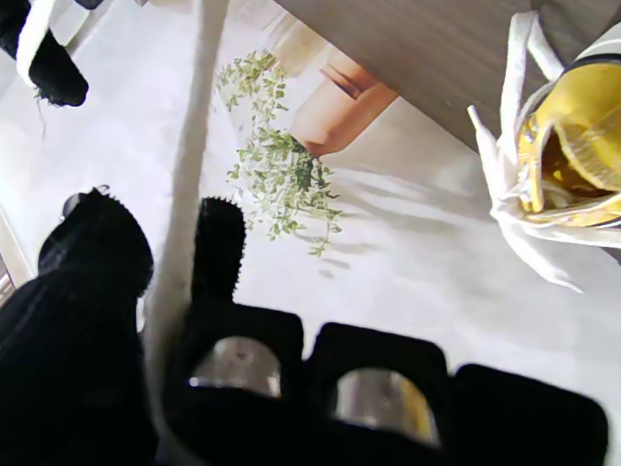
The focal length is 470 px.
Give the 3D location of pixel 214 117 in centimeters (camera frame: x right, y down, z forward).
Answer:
(-12.4, -14.8, 59.9)

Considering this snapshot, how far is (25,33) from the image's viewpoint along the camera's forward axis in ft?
0.63

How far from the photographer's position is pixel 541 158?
0.22 metres

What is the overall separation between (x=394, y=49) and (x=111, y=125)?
40.7 centimetres

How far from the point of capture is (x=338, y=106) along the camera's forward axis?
552 mm

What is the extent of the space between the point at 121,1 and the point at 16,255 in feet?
1.36

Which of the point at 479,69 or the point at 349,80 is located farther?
the point at 349,80

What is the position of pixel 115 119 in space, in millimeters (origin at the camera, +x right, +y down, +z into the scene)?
(-277, -163, 639)

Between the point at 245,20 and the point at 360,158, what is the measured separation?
253 mm

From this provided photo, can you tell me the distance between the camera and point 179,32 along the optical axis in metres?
0.64

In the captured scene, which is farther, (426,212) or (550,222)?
(426,212)

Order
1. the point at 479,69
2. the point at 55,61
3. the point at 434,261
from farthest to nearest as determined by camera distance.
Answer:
1. the point at 434,261
2. the point at 479,69
3. the point at 55,61

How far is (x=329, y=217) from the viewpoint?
1.738 ft

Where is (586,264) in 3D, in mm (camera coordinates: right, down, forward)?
(228, 27, 449)

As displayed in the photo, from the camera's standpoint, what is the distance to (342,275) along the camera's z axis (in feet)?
1.68

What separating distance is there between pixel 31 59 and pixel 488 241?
0.41m

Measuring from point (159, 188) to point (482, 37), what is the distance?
41.7cm

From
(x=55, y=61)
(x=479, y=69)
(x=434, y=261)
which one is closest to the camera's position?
(x=55, y=61)

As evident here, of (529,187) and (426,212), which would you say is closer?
(529,187)

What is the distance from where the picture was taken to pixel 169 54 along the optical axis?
2.091 ft

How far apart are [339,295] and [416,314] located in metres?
0.08

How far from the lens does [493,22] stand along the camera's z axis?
0.952 ft

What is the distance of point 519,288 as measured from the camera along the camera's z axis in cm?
46.2
